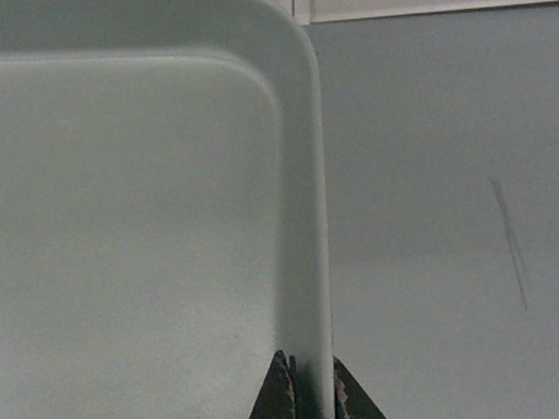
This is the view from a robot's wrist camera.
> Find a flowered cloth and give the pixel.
Not visible.
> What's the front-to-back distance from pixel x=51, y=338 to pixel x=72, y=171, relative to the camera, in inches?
0.9
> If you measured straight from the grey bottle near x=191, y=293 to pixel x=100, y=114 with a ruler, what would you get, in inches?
No grey bottle in this image.
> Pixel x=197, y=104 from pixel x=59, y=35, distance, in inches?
1.6
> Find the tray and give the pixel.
x=35, y=249
